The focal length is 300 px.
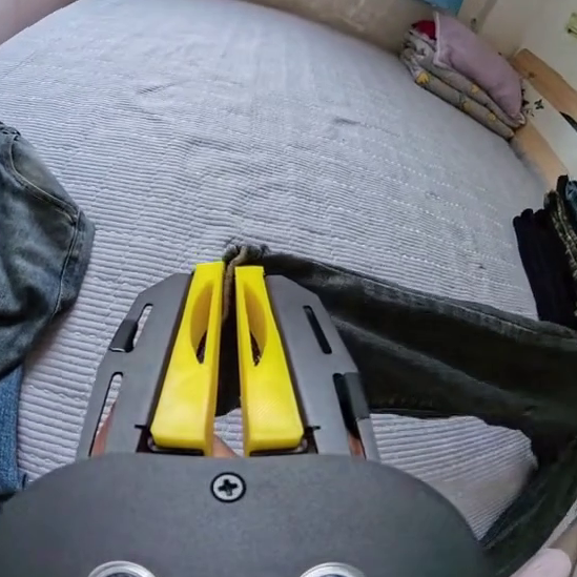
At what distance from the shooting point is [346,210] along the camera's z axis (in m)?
0.56

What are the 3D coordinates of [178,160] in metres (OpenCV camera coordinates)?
(-0.189, -0.225, 0.463)

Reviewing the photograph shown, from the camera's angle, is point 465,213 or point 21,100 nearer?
point 21,100

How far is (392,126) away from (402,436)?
0.87 metres

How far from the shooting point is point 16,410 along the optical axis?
8.40 inches

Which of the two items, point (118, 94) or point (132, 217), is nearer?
point (132, 217)

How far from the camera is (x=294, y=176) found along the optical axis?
0.55m

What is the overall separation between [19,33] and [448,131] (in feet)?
5.51

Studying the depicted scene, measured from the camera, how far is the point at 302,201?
0.53 metres

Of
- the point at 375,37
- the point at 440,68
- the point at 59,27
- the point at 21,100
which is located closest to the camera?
the point at 21,100

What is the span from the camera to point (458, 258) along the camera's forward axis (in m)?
0.66

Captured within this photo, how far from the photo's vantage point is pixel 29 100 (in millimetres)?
387

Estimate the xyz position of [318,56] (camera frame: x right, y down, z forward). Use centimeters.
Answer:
(16.2, -91.2, 96.3)

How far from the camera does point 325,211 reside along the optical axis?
1.776 feet

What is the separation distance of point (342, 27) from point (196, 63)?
134.7 cm

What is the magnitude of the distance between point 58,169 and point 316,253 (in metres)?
0.46

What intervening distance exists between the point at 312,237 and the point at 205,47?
75.5cm

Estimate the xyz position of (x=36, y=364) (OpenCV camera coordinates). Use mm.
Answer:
(-283, 97, 254)

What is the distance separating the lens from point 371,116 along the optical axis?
82.8 centimetres

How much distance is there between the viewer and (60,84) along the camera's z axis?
1.434 ft

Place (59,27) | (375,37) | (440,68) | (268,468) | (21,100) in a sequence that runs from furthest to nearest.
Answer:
(375,37), (440,68), (59,27), (21,100), (268,468)

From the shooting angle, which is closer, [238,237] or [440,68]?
[238,237]

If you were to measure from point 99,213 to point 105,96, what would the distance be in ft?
1.14
